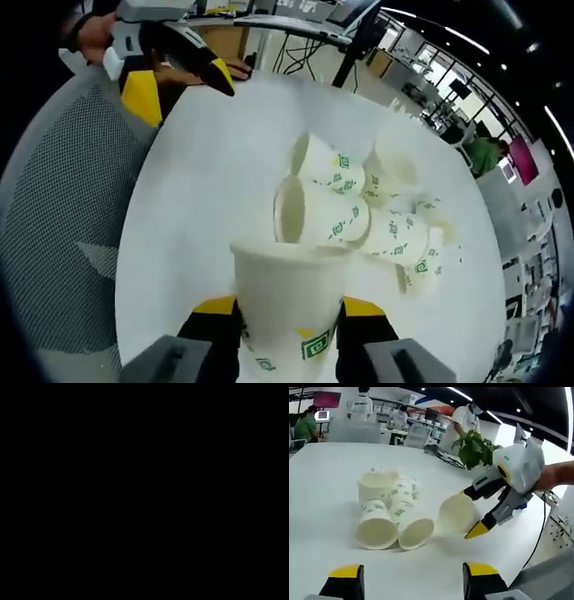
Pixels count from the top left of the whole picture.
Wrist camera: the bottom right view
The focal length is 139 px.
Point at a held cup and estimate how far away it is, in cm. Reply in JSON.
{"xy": [455, 514], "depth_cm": 23.5}
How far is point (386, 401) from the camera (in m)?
4.152
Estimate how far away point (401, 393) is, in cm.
428.3
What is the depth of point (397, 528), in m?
0.229
